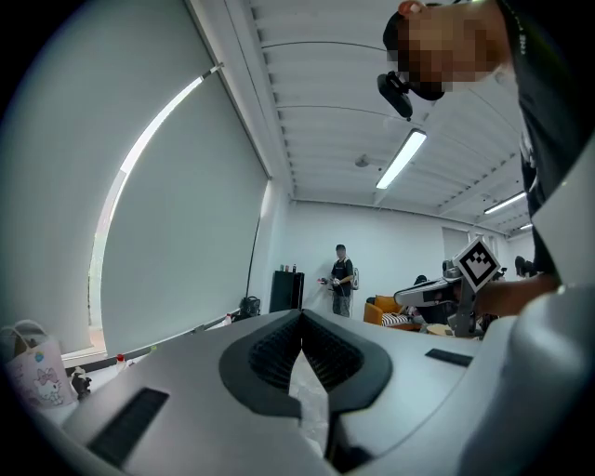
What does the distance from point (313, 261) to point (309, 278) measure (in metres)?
0.362

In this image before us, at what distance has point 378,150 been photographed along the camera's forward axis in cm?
169.9

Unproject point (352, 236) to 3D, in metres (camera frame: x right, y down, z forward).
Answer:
(1.156, -0.088, 2.958)

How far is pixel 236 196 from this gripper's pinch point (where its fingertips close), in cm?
159.9

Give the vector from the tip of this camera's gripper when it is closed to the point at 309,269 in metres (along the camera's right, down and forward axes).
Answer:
(0.181, 0.543, 2.766)

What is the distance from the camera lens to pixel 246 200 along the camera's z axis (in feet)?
5.481

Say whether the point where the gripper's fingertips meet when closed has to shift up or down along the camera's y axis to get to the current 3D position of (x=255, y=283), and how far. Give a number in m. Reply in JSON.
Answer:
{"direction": "down", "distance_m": 0.560}

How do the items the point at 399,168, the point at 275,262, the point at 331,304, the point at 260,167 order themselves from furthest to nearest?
the point at 331,304
the point at 275,262
the point at 260,167
the point at 399,168

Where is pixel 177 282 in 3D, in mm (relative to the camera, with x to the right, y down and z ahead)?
(-841, 285, 756)

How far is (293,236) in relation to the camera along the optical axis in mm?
3050

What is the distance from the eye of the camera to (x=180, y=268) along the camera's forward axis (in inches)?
31.23

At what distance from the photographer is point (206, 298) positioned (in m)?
1.069

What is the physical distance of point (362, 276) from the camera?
2.760 meters

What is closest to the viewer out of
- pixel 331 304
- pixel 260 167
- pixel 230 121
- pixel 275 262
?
pixel 230 121

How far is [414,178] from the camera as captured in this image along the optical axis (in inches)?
79.85

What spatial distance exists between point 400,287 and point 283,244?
274.9cm

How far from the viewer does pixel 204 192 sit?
0.951 metres

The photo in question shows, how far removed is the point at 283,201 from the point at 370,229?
2007mm

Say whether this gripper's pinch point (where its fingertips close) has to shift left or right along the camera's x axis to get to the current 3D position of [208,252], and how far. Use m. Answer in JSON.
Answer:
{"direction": "left", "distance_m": 0.798}

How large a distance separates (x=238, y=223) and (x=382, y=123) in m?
2.164

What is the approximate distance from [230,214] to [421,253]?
393.6 cm

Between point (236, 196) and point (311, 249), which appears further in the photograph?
point (311, 249)

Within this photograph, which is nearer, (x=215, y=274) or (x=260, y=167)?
(x=215, y=274)

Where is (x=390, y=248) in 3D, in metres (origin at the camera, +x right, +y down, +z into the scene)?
(2.043, 0.181, 2.830)

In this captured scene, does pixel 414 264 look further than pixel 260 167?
Yes

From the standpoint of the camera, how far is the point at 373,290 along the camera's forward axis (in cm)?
267.7

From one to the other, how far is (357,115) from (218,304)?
8.641ft
